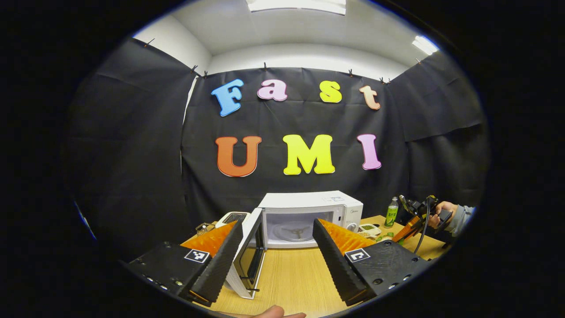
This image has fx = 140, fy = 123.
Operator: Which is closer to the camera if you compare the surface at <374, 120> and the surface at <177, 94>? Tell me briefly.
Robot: The surface at <177, 94>, it seems.
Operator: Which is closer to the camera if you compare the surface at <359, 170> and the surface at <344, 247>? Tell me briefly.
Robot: The surface at <344, 247>, it seems.
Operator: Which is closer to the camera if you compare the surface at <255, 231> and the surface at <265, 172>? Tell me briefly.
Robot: The surface at <255, 231>, it seems.
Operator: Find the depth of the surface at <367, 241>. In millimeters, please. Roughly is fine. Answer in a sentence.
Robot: The surface at <367, 241> sits about 79 mm away.
